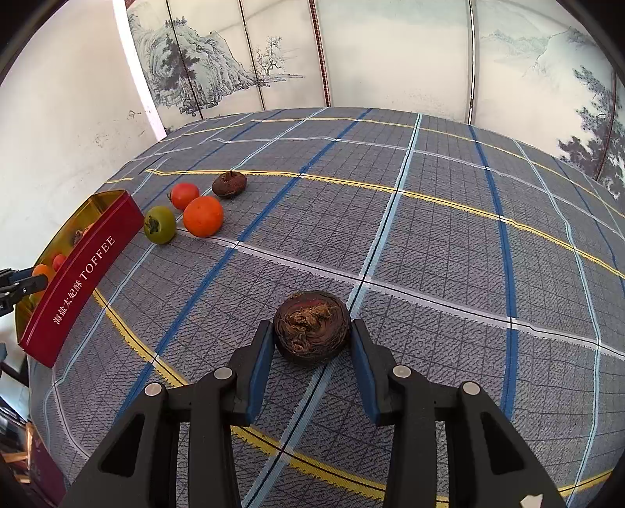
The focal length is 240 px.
What's the depth to pixel (261, 285)?
(A) 160 mm
(B) 479 mm
(C) 277 mm
(D) 92 mm
A
How far away from the viewer does pixel (364, 233) sit?
(A) 718 mm
(B) 1443 mm
(C) 178 mm
(D) 358 mm
C
In this picture, how far from the camera is pixel (235, 107)?
(A) 1956 mm
(B) 6369 mm
(C) 3530 mm
(D) 1084 mm
D
the depth at pixel (195, 195)?
(A) 116 mm
(B) 487 mm
(C) 238 mm
(D) 997 mm
C
